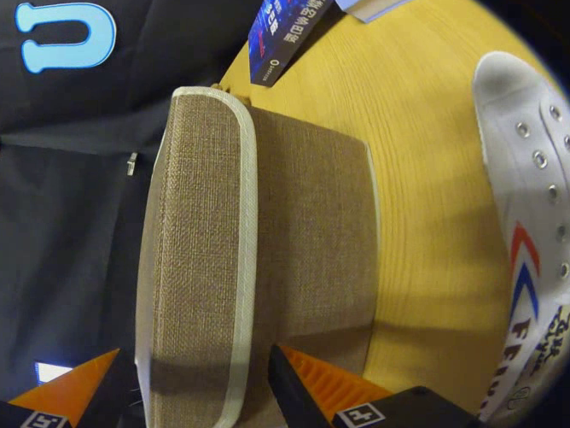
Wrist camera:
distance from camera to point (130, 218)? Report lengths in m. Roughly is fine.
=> 0.97 metres
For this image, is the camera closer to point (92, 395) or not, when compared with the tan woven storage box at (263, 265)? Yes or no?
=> yes
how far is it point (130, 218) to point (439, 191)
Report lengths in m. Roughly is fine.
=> 1.06 metres
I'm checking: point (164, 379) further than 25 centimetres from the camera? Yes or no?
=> no
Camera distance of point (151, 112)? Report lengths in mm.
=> 905 millimetres
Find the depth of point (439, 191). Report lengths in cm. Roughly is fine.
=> 19 centimetres
